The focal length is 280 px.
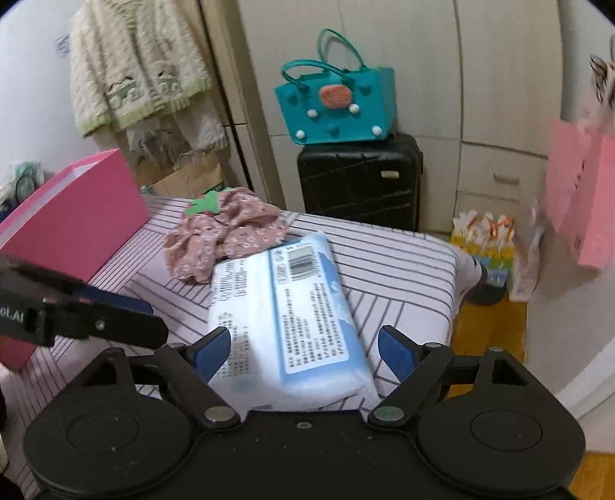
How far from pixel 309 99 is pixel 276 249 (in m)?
0.656

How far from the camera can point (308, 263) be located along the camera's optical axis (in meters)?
0.204

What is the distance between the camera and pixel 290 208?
49.17 inches

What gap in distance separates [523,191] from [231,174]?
1.296 meters

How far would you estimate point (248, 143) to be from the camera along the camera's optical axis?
1.217 m

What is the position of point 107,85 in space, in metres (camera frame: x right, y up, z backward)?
(-0.703, 0.653, -0.693)

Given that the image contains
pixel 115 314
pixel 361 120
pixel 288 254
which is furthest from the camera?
pixel 361 120

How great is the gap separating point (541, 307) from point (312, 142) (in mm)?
903

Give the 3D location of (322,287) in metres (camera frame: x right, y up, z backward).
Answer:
(0.013, -0.013, -0.184)

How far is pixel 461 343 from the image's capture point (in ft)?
2.661

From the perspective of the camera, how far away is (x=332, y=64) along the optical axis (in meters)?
0.747

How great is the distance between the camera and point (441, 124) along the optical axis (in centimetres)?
74.7

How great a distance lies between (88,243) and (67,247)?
1.14 inches

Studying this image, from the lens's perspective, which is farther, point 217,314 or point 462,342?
point 462,342

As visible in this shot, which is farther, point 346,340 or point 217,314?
point 217,314

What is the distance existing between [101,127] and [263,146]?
0.740m

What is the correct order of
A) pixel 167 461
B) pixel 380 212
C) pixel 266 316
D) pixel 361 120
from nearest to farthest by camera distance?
pixel 167 461, pixel 266 316, pixel 361 120, pixel 380 212

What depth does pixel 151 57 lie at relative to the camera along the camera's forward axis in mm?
769

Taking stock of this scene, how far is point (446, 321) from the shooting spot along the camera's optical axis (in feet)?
0.575

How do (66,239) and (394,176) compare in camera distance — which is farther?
(394,176)

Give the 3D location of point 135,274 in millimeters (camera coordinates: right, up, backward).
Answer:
(-178, -7, -269)

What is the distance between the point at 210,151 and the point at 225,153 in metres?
0.101

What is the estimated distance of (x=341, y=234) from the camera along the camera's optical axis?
0.843 ft
